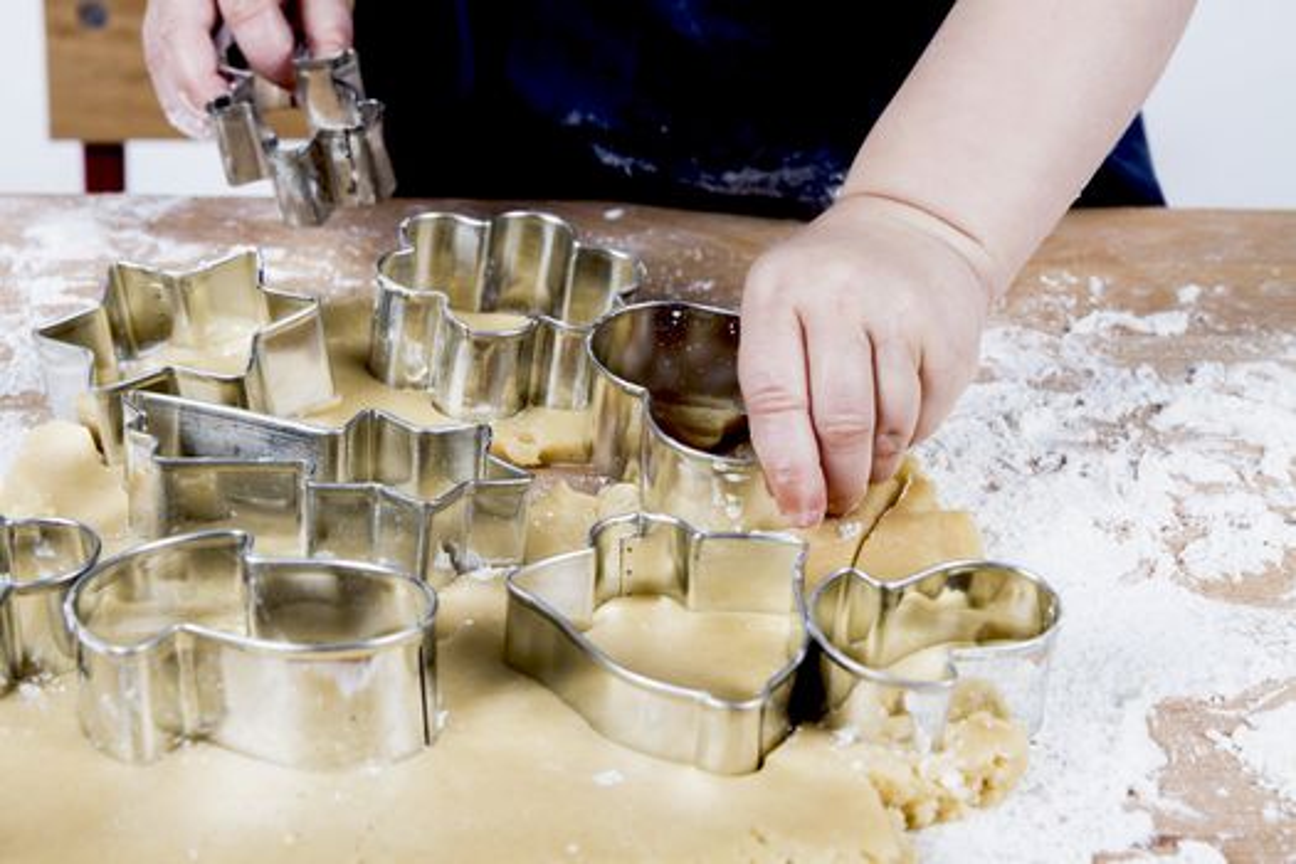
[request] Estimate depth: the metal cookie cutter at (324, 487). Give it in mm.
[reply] 476 mm
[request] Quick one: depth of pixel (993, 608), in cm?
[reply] 47.2 cm
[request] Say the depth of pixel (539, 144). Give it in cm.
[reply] 66.3 cm
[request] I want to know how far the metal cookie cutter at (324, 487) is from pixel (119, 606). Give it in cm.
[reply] 4.4 cm
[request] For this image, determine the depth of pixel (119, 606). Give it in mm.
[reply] 456 mm
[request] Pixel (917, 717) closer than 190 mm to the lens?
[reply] no
